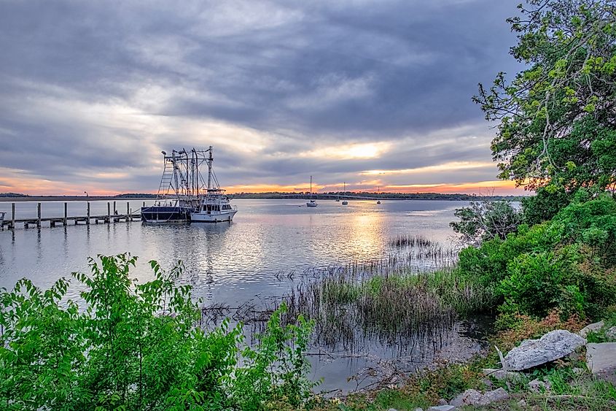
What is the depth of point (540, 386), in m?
5.15
